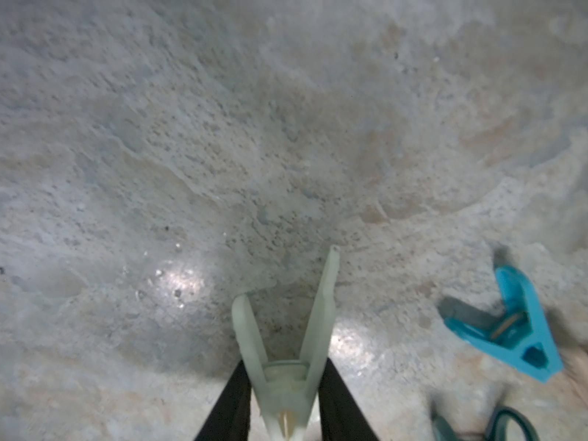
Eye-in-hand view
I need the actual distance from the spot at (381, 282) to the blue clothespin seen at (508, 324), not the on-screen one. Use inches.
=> 1.9 in.
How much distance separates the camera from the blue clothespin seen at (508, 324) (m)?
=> 0.091 m.
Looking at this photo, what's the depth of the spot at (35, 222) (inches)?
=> 3.0 in.
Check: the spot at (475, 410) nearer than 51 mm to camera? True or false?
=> False.
